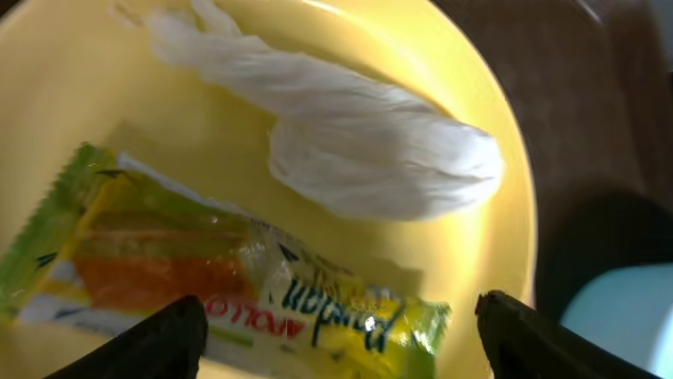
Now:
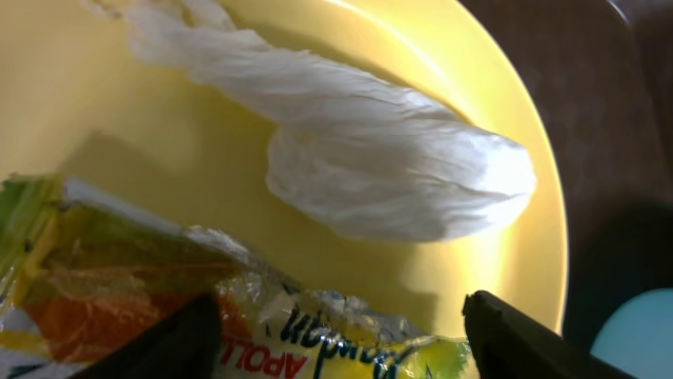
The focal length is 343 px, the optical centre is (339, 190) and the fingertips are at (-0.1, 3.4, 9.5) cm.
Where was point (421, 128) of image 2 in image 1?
[401, 120]
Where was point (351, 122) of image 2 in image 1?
[341, 114]
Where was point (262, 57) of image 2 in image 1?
[264, 58]
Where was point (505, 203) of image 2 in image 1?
[478, 186]
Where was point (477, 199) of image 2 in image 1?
[453, 182]
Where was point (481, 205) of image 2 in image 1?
[456, 188]
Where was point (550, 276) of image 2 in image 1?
[519, 251]
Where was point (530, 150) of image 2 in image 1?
[499, 138]
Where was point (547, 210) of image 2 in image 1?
[516, 192]
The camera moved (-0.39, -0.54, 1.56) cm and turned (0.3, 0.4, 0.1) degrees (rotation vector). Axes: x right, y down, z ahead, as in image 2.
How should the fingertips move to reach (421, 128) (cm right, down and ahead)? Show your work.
Match in image 1: (401, 120)
Lens distortion: small
Corrected for the turn = (401, 120) rotated by (-0.3, -0.4, -0.1) degrees = (398, 122)
Disparity in x = 398 - 421 = -23 px
Pixels from centre = 398 - 339 = 59 px
Depth = (focal length · move right - pixels from centre · move ahead) / disparity = (343 · (-0.39) - 59 · 1.56) / (-23) = (-133.77 - 92.04) / (-23) = -225.81 / (-23) = 9.8 cm
Right of the camera = (x - centre x) · depth / focal length = (421 - 339) · 9.8 / 343 = 2.3 cm
Down from the camera = (y - centre y) · depth / focal length = (128 - 190) · 9.8 / 343 = -1.8 cm
Offset = (right, down, depth) - fingertips = (2.3, -1.8, 9.8) - (-0.1, 3.4, 9.5) = (2.4, -5.2, 0.3) cm
Between the fingers? no
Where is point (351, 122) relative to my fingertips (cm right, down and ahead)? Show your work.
Match in image 1: (341, 114)
Lens distortion: small
Corrected for the turn = (341, 114) rotated by (-0.3, -0.4, -0.1) degrees = (338, 116)
Disparity in x = 338 - 351 = -13 px
Pixels from centre = 338 - 339 = -1 px
Depth = (focal length · move right - pixels from centre · move ahead) / disparity = (343 · (-0.39) - (-1) · 1.56) / (-13) = (-133.77 - (-1.56)) / (-13) = -132.21 / (-13) = 10.2 cm
Right of the camera = (x - centre x) · depth / focal length = (351 - 339) · 10.2 / 343 = 0.4 cm
Down from the camera = (y - centre y) · depth / focal length = (122 - 190) · 10.2 / 343 = -2.0 cm
Offset = (right, down, depth) - fingertips = (0.4, -2.0, 10.2) - (-0.1, 3.4, 9.5) = (0.5, -5.4, 0.7) cm
Between the fingers? no
